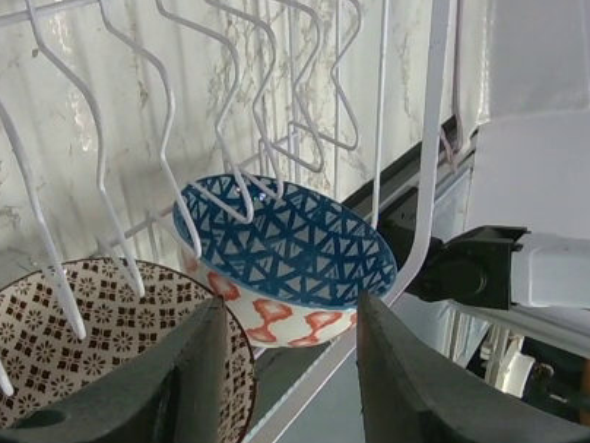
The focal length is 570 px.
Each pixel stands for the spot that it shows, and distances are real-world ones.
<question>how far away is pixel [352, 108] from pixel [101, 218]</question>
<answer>25.6 centimetres</answer>
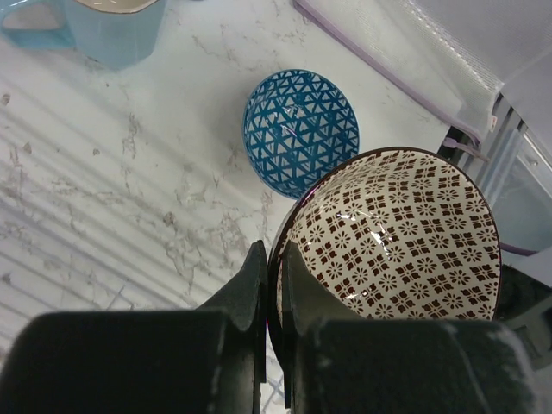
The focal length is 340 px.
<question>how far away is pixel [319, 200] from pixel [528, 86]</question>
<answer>47.8 centimetres</answer>
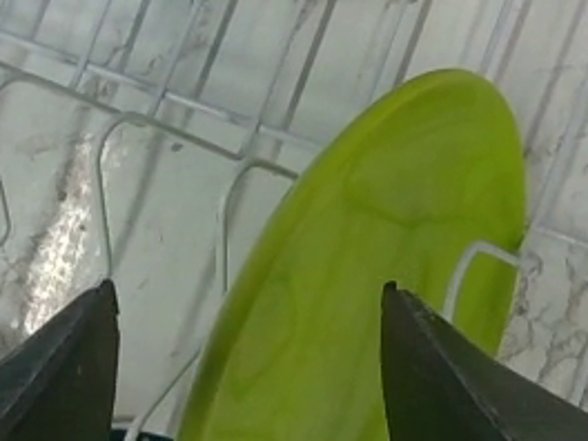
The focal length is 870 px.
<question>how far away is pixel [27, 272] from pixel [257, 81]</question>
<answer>10.1 centimetres</answer>
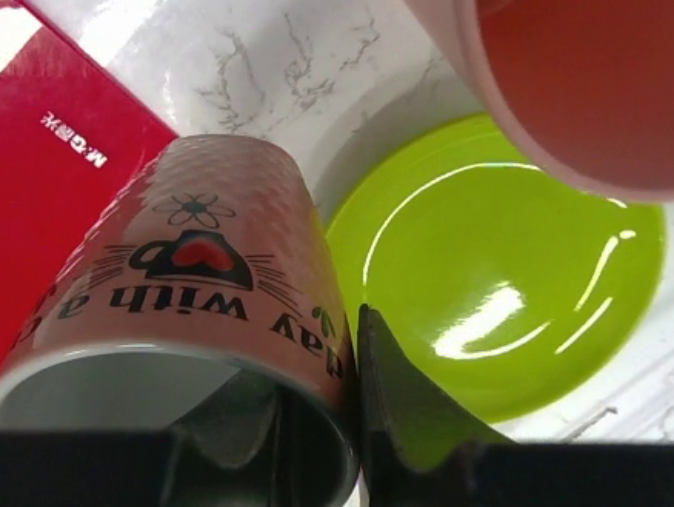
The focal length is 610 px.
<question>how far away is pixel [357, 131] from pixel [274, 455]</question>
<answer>17.0 centimetres</answer>
